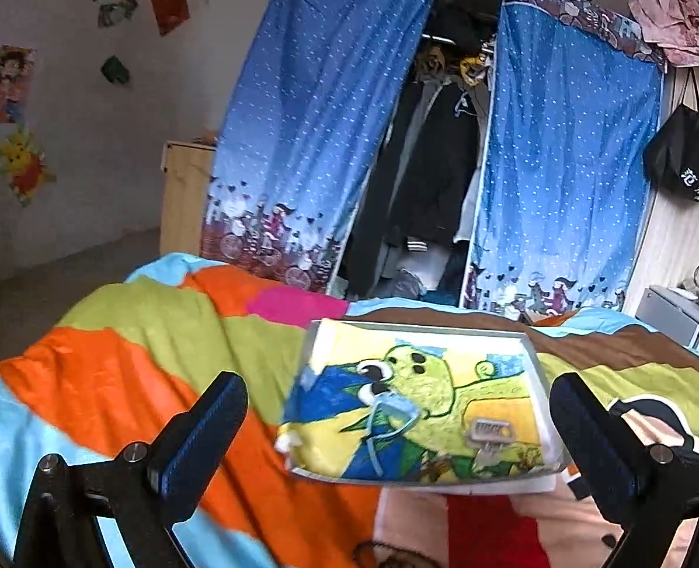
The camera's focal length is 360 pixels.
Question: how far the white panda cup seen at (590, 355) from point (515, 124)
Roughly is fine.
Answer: I can't tell, because I don't see any white panda cup.

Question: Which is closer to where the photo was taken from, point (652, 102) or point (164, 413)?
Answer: Point (164, 413).

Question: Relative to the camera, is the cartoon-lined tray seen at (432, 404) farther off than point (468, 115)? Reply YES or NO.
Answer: NO

